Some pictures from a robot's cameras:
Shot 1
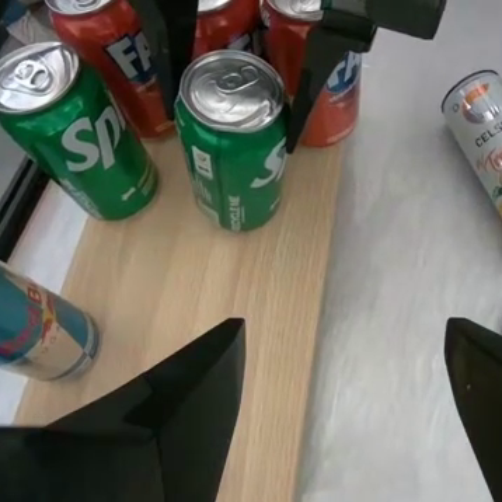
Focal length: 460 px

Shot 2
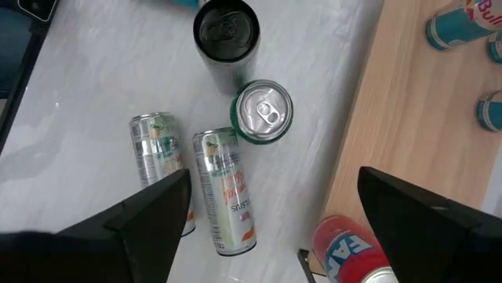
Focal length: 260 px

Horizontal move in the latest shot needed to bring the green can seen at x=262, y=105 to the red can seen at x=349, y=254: right.
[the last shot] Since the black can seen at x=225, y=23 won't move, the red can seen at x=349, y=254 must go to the left in the image to meet it.
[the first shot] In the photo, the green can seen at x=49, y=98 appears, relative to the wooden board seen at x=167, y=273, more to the left.
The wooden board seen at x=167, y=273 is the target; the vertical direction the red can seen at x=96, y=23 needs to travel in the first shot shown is down.
